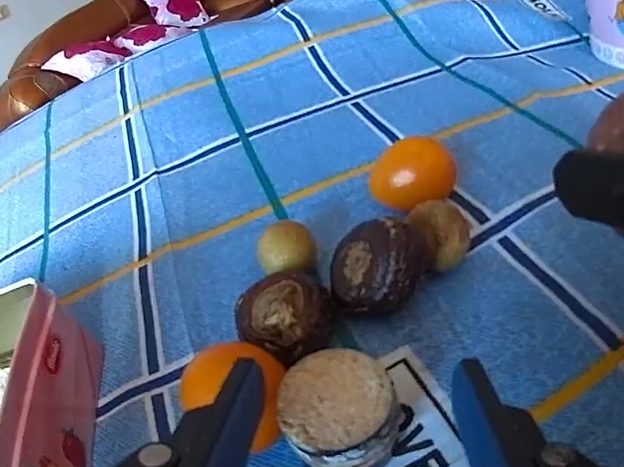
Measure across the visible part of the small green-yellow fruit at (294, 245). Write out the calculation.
Actual span ~ 2.5 cm
Edges: (257, 248), (316, 244)
Span in pixels = sqrt((316 - 257)**2 + (248 - 244)**2) = 59 px
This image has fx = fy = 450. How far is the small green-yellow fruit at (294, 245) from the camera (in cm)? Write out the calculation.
Distance from the camera = focal length * actual span / span in pixels = 450 * 2.5 / 59 = 19.1 cm
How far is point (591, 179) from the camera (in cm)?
10.1
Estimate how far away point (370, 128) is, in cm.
26.7
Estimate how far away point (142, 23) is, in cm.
234.1
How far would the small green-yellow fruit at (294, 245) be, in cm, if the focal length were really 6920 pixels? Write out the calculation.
Distance from the camera = focal length * actual span / span in pixels = 6920 * 2.5 / 59 = 293.2 cm
